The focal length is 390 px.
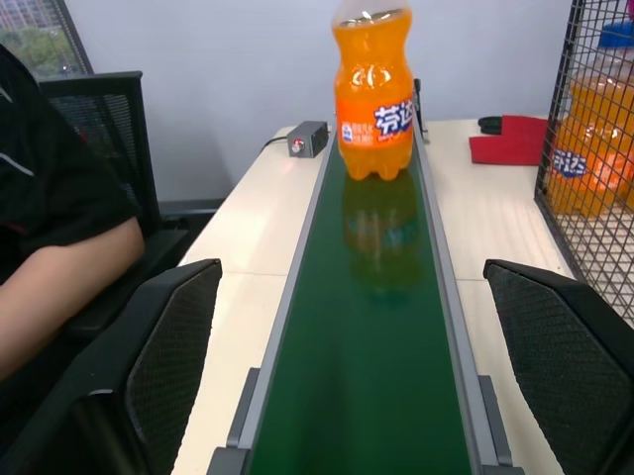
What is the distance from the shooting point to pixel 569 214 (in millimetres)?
360

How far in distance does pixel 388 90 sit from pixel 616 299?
222 mm

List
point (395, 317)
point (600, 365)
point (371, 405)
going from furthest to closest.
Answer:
point (395, 317), point (371, 405), point (600, 365)

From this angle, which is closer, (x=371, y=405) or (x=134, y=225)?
(x=371, y=405)

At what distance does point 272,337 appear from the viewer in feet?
0.64

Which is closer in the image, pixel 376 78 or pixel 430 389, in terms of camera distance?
pixel 430 389

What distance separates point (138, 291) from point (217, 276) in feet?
0.08

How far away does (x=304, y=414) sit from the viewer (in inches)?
6.11

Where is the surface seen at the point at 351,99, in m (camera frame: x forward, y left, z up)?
(0.299, -0.026, 0.106)

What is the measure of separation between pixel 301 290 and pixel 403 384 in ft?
0.26

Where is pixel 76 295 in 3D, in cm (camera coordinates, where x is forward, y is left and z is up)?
(43.6, 26.9, -6.4)

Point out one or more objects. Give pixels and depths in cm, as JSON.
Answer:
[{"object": "bottle", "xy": [376, 110], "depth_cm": 29.6}]

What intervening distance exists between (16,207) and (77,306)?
12.8 centimetres

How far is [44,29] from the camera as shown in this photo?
869 millimetres

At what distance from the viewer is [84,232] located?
45.3 centimetres

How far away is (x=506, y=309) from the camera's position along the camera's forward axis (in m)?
0.09

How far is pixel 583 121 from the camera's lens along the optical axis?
0.32 meters

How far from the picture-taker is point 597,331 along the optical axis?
63mm
